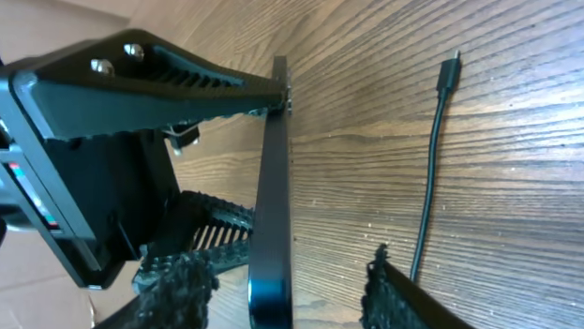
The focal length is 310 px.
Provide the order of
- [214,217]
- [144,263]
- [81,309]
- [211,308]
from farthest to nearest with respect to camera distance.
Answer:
[81,309], [211,308], [214,217], [144,263]

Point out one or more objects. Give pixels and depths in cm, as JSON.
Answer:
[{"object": "connector", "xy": [449, 71], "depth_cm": 19.7}, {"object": "phone", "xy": [272, 210], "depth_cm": 7.7}]

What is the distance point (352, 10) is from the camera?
0.259 meters

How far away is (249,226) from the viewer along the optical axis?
170 millimetres

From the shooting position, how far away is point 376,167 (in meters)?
0.250

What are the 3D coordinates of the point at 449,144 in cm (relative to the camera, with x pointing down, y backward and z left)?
(-1.3, -20.6, -10.7)

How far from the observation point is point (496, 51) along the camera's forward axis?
0.601 ft

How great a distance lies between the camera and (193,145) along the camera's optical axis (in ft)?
1.672

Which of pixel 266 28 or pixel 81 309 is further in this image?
pixel 81 309

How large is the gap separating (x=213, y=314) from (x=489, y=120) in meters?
0.471

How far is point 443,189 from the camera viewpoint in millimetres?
210

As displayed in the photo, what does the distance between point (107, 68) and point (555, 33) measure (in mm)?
217

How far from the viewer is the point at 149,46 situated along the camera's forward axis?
12.3 cm

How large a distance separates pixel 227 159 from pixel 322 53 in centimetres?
21.0

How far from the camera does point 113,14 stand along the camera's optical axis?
0.735 metres

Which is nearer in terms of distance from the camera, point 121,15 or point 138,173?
point 138,173

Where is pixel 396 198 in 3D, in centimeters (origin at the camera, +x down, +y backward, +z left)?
(2.6, -23.8, -8.2)

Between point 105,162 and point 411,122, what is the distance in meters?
0.196
